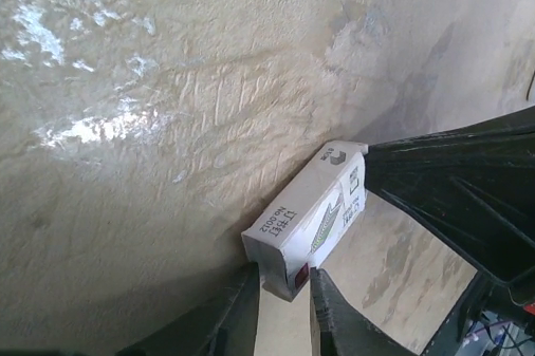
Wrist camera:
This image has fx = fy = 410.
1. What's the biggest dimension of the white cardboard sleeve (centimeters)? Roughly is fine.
6
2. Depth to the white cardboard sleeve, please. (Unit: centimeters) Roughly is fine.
14
